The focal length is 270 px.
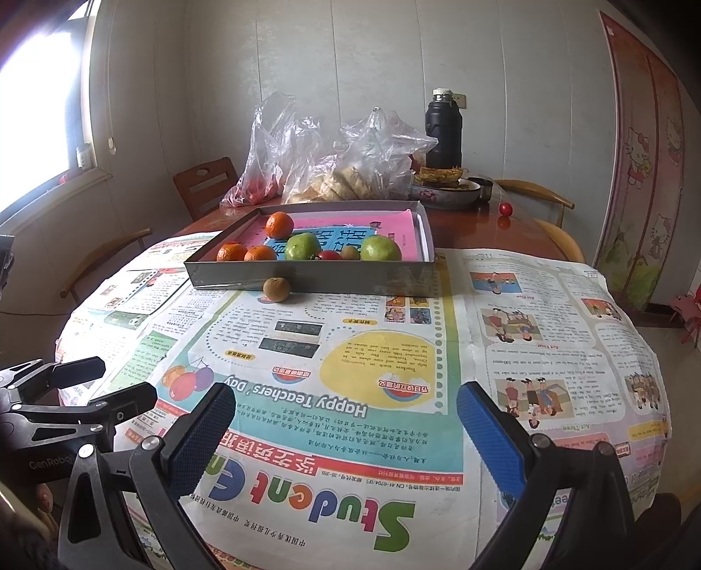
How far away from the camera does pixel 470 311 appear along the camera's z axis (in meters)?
0.246

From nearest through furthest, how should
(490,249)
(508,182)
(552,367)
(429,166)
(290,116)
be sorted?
1. (552,367)
2. (490,249)
3. (290,116)
4. (429,166)
5. (508,182)

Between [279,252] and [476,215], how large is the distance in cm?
39.5

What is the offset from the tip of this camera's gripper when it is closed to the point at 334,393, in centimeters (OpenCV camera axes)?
(-1.1, 2.5, 5.3)

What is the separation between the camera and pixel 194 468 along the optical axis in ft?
0.216

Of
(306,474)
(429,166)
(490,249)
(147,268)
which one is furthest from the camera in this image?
(429,166)

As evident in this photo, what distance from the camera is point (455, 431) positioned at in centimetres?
15.0

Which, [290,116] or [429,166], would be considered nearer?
[290,116]

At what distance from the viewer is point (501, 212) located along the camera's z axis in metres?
0.489

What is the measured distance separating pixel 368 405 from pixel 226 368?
0.394 feet

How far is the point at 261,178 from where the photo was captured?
0.618 metres

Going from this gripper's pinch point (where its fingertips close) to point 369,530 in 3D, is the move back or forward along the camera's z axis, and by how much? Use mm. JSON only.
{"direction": "back", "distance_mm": 24}

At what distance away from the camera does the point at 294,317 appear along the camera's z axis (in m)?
0.257

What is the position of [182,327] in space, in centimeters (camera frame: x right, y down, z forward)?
(-18.0, 2.3, 25.3)

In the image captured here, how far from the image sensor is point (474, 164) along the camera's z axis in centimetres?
105.1

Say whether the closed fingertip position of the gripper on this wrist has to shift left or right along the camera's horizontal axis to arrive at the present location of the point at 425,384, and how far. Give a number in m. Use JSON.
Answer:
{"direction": "right", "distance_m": 0.055}

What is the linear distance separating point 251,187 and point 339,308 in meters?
0.540

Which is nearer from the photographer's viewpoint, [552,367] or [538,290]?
[552,367]

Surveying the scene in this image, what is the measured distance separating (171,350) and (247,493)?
165mm

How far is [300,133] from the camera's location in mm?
531

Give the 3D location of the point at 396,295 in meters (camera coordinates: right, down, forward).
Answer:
(0.050, -0.011, 0.275)

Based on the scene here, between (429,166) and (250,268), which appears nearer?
(250,268)

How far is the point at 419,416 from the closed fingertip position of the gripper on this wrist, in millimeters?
67

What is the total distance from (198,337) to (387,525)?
9.10 inches

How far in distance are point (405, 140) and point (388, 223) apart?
0.817 ft

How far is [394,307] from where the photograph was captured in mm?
260

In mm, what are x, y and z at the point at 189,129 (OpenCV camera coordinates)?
(-893, -997, 1069)
